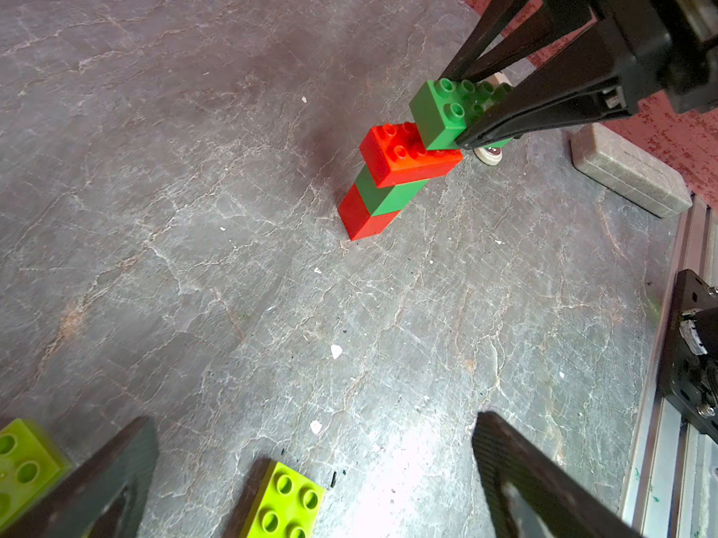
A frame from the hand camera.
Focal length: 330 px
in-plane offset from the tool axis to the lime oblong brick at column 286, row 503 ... 0.016 m to the left / 0.105 m down.
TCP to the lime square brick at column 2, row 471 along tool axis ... 0.024 m.
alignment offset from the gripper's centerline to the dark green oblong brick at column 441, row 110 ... 0.070 m to the right / 0.070 m up.
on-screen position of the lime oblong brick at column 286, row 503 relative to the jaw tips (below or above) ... Below.
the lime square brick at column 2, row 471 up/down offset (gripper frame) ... 0.061 m down.
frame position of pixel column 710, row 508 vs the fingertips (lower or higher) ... Lower.
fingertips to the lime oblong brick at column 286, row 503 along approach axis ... 0.034 m.
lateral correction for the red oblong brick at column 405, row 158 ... Right.
